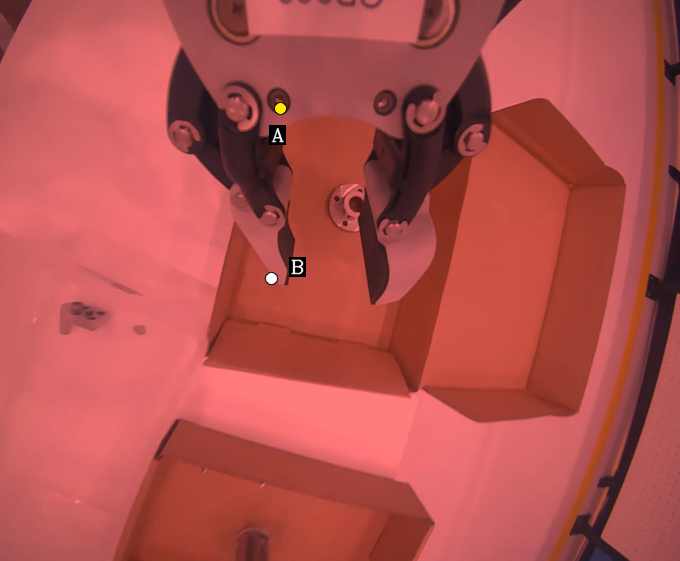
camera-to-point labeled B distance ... 11 inches
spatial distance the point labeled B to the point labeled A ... 9 inches
